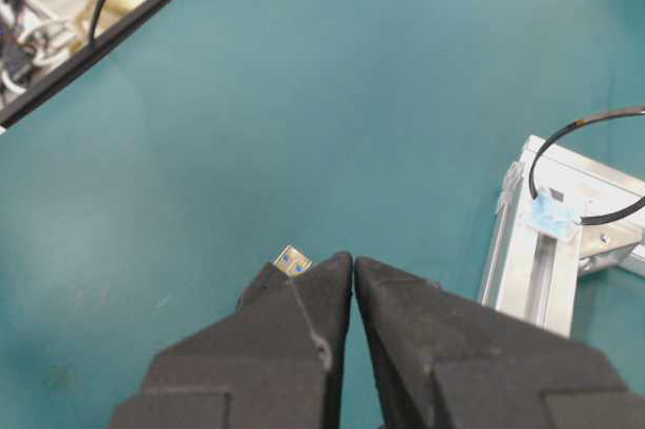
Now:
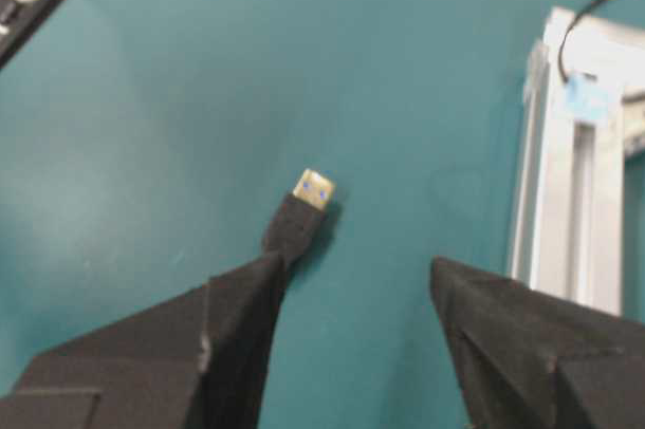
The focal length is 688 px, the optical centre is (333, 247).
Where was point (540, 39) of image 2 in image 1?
[517, 161]
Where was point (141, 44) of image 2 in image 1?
[161, 111]
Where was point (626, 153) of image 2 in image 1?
[581, 268]
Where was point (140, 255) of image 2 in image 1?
[129, 294]
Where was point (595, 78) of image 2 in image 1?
[561, 198]
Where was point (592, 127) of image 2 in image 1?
[554, 240]
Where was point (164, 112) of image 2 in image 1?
[172, 172]
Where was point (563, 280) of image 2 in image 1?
hidden
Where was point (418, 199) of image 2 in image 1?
hidden
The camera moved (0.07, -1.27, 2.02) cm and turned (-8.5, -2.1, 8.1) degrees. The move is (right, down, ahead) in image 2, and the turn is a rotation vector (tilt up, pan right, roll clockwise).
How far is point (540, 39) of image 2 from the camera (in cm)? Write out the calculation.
Same point in image 1: (517, 161)
Lens distortion: small
With the camera's turn undone = (517, 161) rotated by (8.5, 2.1, -8.1) degrees = (529, 25)
Shift in y = 25 - 39 = -14 px
Pixels from centre = 25 - 247 = -222 px
Depth = (focal length * move down - pixels from centre * move ahead) / shift = (688 * (-1.27) - (-222) * 2.02) / (-14) = (-873.76 - (-448.44)) / (-14) = -425.32 / (-14) = 30.4 cm
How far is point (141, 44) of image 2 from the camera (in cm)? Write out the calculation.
Same point in image 1: (161, 111)
Lens distortion: small
With the camera's turn undone = (161, 111) rotated by (8.5, 2.1, -8.1) degrees = (156, 28)
Shift in y = 28 - 44 = -16 px
Pixels from centre = 28 - 247 = -219 px
Depth = (focal length * move down - pixels from centre * move ahead) / shift = (688 * (-1.27) - (-219) * 2.02) / (-16) = (-873.76 - (-442.38)) / (-16) = -431.38 / (-16) = 27.0 cm
